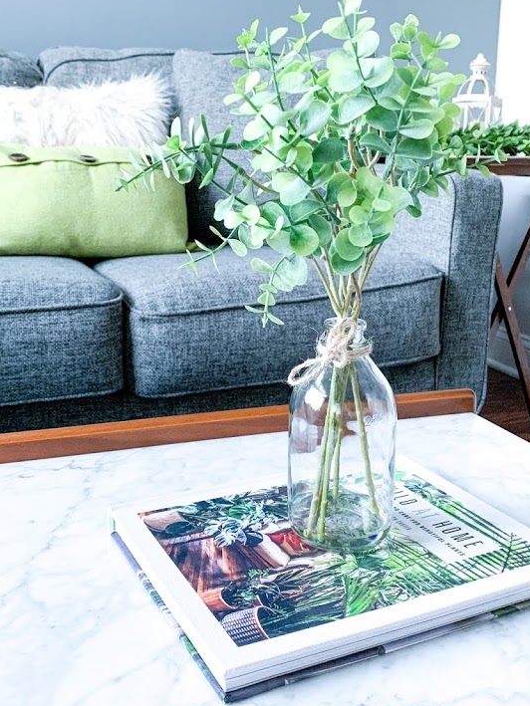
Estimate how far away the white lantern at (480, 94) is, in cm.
230.3
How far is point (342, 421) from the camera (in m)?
0.704
